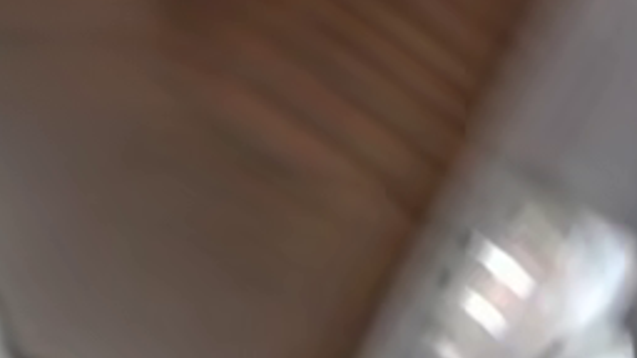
<question>Find the depth of pixel (406, 58). (Unit: mm)</question>
<answer>262 mm.</answer>
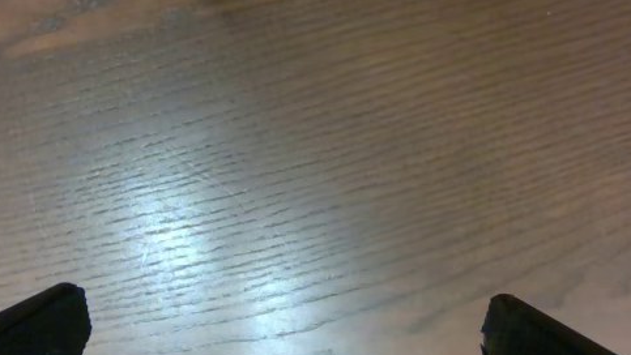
<question>Find the depth of pixel (423, 67). (Unit: mm)</question>
<answer>179 mm.</answer>
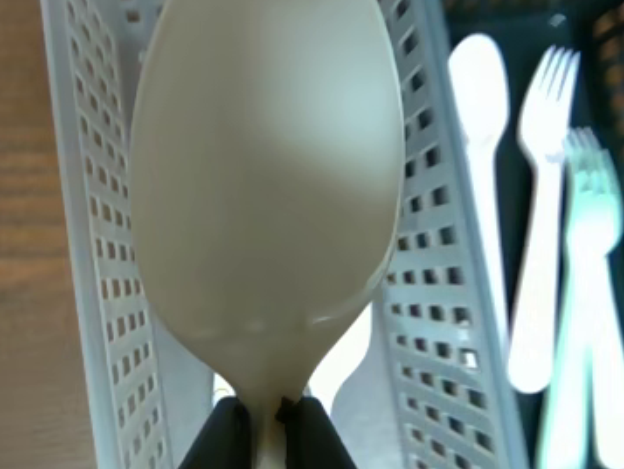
<question>Find the depth of pixel (76, 335). (Unit: mm)</question>
<answer>243 mm.</answer>
